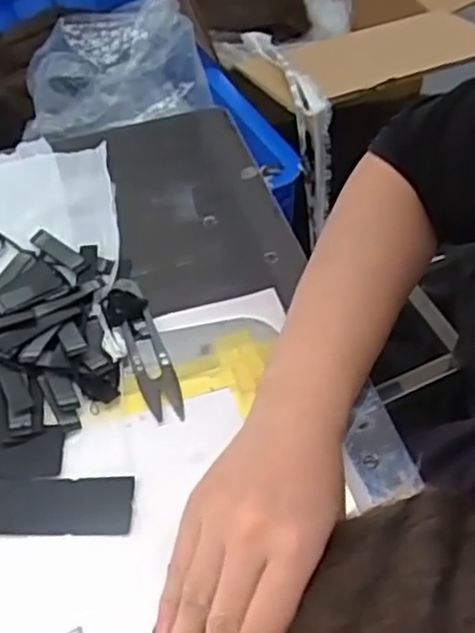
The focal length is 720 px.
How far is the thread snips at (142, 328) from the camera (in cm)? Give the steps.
Opposite edges: (123, 278), (180, 419)
Actual size ≈ 9.2 cm
Apparent size = √((180 - 123)² + (419 - 278)²) = 152 px
Depth = focal length · actual size / apparent size = 720 · 9.2 / 152 = 43.6 cm
